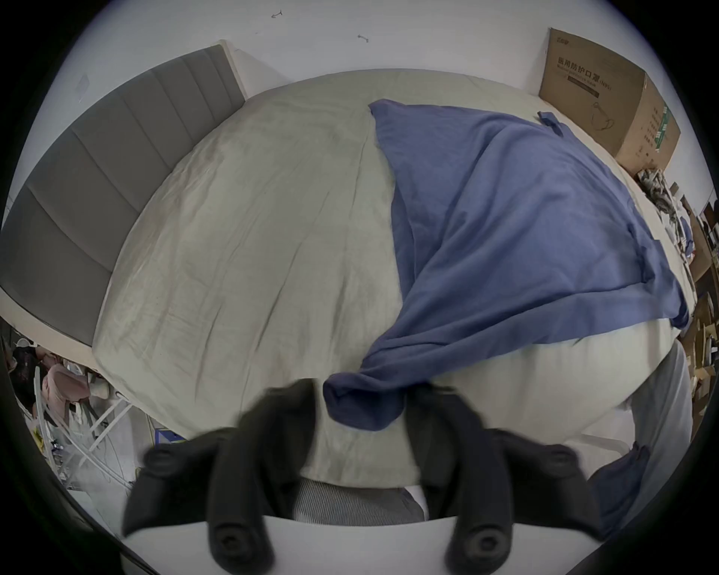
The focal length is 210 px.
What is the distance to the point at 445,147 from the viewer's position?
0.220m

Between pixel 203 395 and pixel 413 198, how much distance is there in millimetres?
252

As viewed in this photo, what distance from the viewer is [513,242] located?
173 mm

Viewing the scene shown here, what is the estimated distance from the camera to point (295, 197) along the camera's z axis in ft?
0.679

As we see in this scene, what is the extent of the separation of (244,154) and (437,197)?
1.076 feet

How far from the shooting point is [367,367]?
0.470ft

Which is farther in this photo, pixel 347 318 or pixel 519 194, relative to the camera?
pixel 519 194

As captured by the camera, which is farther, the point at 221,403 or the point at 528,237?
the point at 528,237

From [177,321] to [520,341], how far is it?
0.310 meters

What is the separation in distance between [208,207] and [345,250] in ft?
0.731

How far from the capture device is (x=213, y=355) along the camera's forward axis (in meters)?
0.141

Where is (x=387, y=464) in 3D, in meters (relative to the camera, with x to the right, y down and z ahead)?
(0.017, 0.110, 0.102)

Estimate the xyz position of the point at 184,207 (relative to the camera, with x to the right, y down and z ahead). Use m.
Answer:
(-0.280, -0.130, 0.247)

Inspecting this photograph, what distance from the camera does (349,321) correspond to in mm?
143

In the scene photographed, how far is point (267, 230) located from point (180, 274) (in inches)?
4.71

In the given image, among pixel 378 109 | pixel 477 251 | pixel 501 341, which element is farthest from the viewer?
pixel 378 109

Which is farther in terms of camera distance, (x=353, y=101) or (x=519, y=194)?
(x=353, y=101)

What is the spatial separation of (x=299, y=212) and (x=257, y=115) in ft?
1.650

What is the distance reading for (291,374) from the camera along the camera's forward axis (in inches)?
5.15

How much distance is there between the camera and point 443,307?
161 millimetres

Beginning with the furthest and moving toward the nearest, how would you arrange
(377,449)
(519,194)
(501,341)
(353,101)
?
(353,101) → (519,194) → (501,341) → (377,449)

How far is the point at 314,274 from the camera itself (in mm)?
162

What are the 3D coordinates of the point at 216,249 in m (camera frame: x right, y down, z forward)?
(-0.154, -0.042, 0.191)
